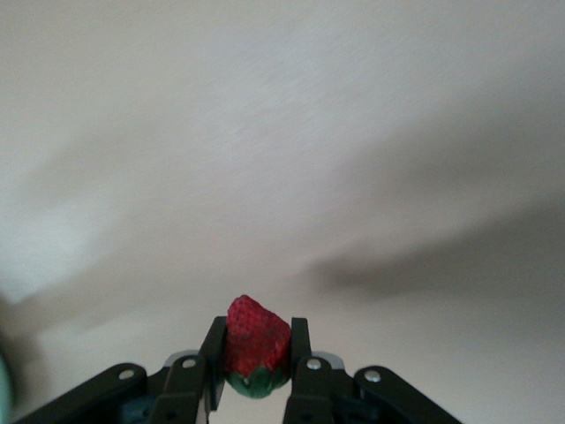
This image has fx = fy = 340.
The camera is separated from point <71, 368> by 329 millimeters.
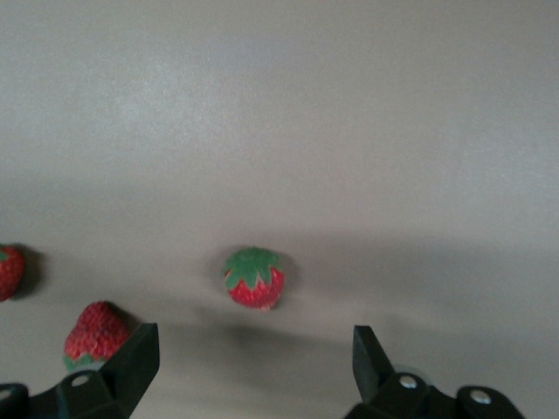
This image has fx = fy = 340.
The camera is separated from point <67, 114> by 186 millimeters.
